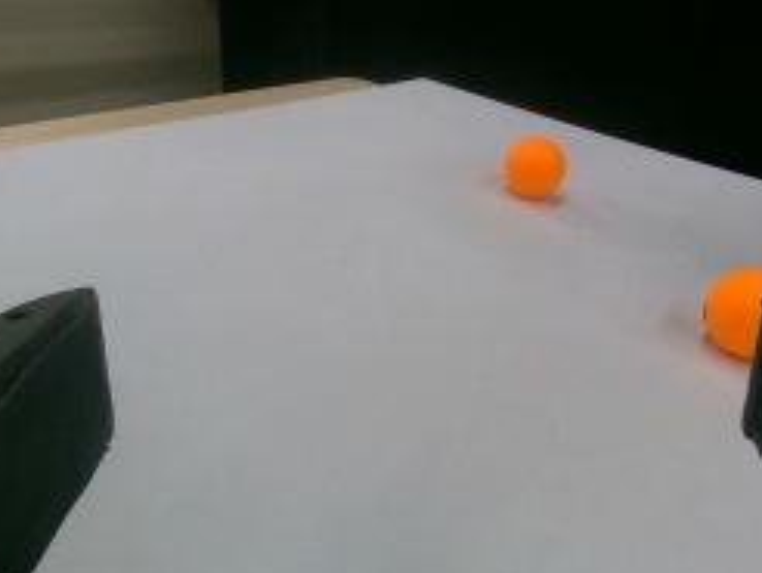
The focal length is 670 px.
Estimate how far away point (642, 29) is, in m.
0.90
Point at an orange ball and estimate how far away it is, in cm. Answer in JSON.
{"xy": [534, 159], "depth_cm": 42.9}
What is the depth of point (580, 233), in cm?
40.6
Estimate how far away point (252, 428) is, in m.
0.23
